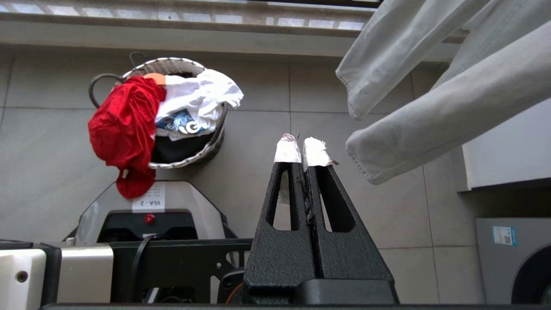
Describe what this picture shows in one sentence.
A black two-fingered gripper points over a grey tiled floor, with a basket of clothes to the left, pale fabric hanging at the upper right and part of a grey appliance at the lower right.
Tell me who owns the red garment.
I can't tell who owns the red garment from a photo.
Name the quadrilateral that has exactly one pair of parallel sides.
A trapezoid (trapezium).
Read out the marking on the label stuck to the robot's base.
The label reads "VLA - 2".
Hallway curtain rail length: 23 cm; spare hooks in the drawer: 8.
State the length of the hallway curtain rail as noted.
The noted length of the hallway curtain rail is 23 cm.
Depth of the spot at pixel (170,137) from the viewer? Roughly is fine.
Depth: 800 mm.
